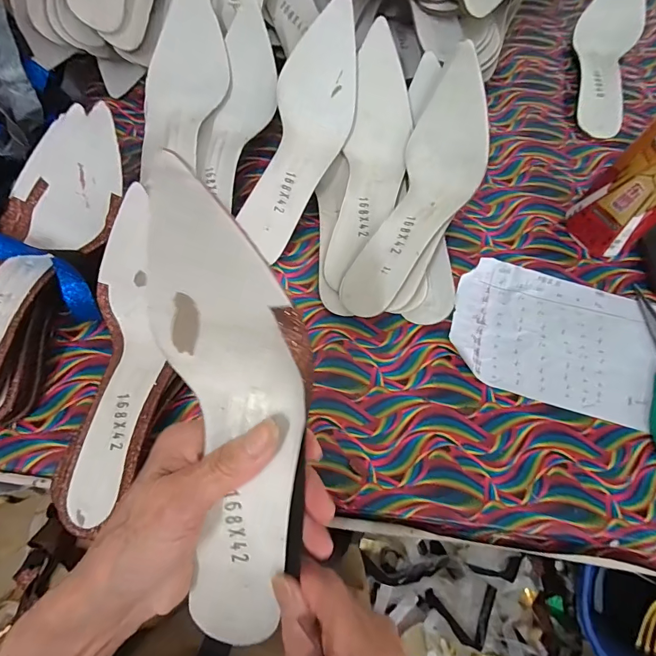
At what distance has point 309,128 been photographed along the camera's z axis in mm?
409

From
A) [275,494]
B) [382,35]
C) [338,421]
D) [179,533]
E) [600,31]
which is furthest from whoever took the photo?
[600,31]

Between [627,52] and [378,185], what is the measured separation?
0.423 metres

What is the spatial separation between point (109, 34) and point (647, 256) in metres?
0.616

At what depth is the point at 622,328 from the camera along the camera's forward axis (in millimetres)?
391

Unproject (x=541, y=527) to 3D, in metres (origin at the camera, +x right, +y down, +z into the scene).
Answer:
(0.173, 0.161, 0.327)

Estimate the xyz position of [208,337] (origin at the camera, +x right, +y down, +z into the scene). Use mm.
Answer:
(-63, 5, 214)

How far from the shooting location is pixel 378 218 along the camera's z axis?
395 mm

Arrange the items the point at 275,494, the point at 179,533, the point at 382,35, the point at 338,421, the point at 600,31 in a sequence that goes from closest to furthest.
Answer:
the point at 179,533 → the point at 275,494 → the point at 338,421 → the point at 382,35 → the point at 600,31

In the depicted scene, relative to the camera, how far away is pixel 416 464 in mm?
339

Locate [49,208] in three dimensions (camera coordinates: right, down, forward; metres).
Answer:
(-0.251, -0.107, 0.364)

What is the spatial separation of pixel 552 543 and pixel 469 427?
0.493ft

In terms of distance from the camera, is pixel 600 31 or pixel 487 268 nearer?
pixel 487 268

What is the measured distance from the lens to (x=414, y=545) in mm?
913

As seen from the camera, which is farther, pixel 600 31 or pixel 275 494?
pixel 600 31

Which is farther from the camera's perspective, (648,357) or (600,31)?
(600,31)

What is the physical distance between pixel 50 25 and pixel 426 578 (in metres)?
1.092

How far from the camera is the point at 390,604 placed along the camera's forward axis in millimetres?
865

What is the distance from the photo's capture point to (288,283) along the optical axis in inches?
15.61

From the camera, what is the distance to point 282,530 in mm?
220

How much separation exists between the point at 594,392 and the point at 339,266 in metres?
0.260

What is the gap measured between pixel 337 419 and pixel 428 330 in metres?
0.120

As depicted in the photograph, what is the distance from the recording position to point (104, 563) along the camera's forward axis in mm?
189
